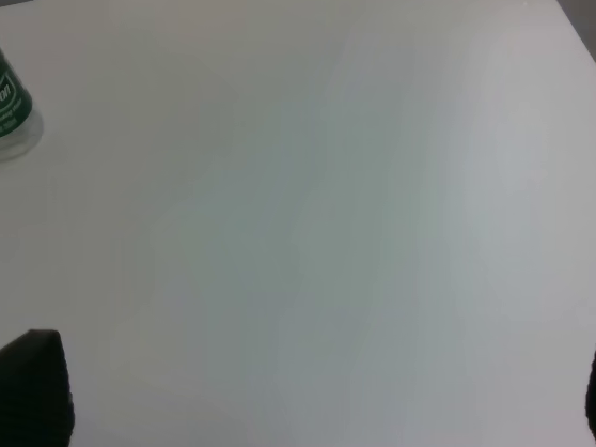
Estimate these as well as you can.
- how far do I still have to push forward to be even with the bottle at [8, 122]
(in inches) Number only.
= 11.4
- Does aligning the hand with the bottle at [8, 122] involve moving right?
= No
